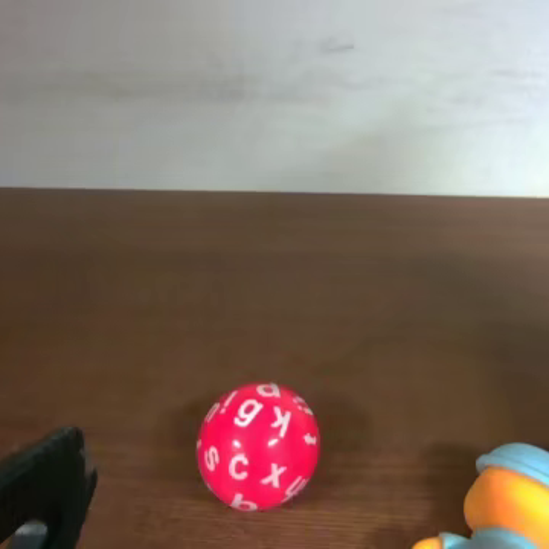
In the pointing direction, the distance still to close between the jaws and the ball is 10 centimetres.
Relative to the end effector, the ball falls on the left.
